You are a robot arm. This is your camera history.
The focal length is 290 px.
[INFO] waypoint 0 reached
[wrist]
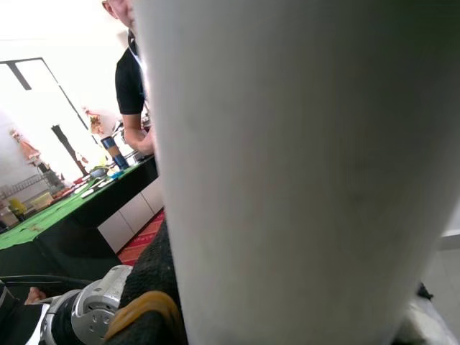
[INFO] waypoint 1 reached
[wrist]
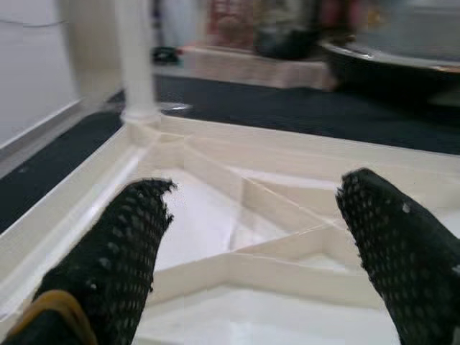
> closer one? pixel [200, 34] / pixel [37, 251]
Pixel [37, 251]
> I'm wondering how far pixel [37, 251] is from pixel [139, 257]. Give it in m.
0.180 m
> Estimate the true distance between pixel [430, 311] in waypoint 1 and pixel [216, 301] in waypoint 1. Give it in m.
0.146 m
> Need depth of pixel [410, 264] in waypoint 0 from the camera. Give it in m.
0.049 m
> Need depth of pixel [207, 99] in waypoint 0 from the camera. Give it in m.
0.041 m
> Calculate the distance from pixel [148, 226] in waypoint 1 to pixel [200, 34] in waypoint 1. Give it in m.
0.896 m
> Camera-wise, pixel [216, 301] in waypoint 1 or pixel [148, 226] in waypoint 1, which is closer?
Pixel [148, 226] in waypoint 1
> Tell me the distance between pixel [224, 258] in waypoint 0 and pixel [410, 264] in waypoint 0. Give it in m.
0.032 m
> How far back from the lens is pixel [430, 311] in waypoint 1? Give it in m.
0.061 m
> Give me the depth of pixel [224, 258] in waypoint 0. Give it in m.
0.051 m
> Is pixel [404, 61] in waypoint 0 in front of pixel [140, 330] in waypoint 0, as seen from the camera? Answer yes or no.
Yes
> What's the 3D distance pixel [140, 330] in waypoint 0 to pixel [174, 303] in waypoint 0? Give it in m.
0.009 m
